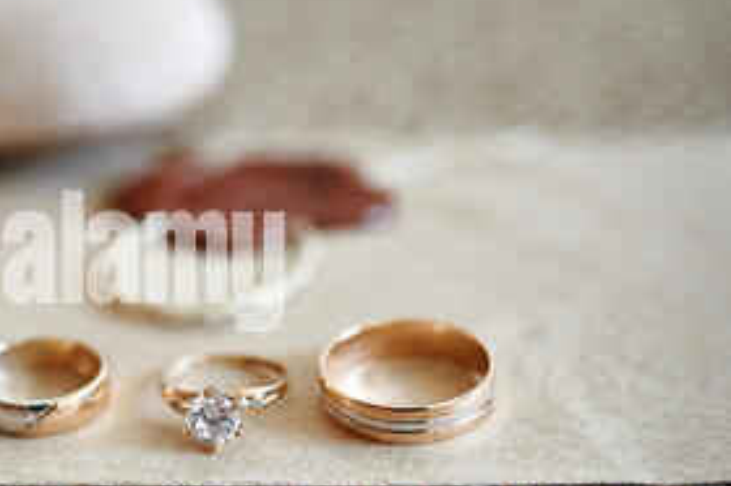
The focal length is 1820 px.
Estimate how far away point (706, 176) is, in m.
0.312
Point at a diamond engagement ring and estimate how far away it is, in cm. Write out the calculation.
Position in the image: (220, 403)
Endpoints: (168, 406), (285, 377)
Apparent size = √((285 - 168)² + (406 - 377)²) = 121 px
True size ≈ 1.6 cm
Distance from the camera = focal length · true size / apparent size = 1820 · 1.6 / 121 = 24.1 cm
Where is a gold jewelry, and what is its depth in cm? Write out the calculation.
Position in the image: (405, 382)
Endpoints: (319, 380), (492, 385)
Apparent size = √((492 - 319)² + (385 - 380)²) = 173 px
True size ≈ 2.4 cm
Distance from the camera = focal length · true size / apparent size = 1820 · 2.4 / 173 = 25.2 cm
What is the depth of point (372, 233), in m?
0.303
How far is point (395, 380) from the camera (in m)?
0.255
